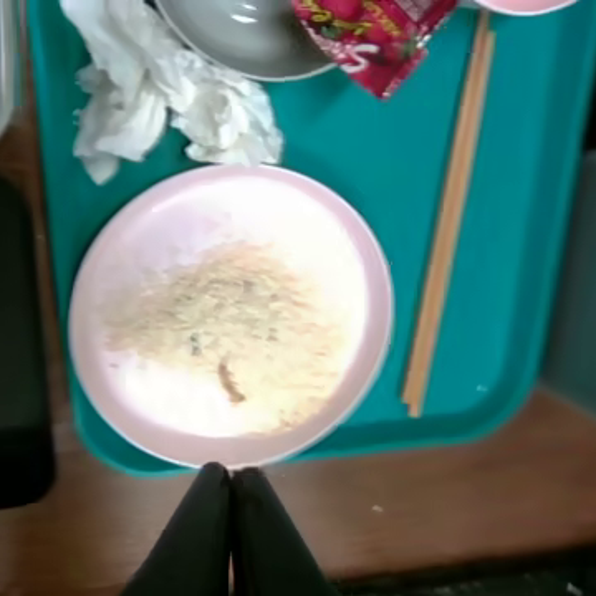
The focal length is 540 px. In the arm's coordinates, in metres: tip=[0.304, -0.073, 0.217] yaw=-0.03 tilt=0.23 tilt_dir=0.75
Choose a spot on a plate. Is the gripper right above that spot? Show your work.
Plate: at (230, 312)
Spot straight below the gripper: (169, 246)
Gap right in the picture ≈ 0.035 m
Gap up in the picture ≈ -0.039 m
Picture right, in the arm's axes = (cos(yaw), sin(yaw)) = (cos(-0.03), sin(-0.03)) = (1.000, -0.030)
Picture up, in the arm's axes = (-sin(yaw), cos(yaw)) = (0.030, 1.000)
Move = gap right · picture right + gap up · picture up = 0.035 · (1.000, -0.030) + (-0.039) · (0.030, 1.000) = (0.034, -0.040) m
Target = tip + move = (0.304, -0.073) + (0.034, -0.040) = (0.338, -0.113) m
Distance to move = √(0.034² + (-0.040)²) = 0.052 m
Lined up (within 0.02 m)? 0.052 ≥ 0.02, so no
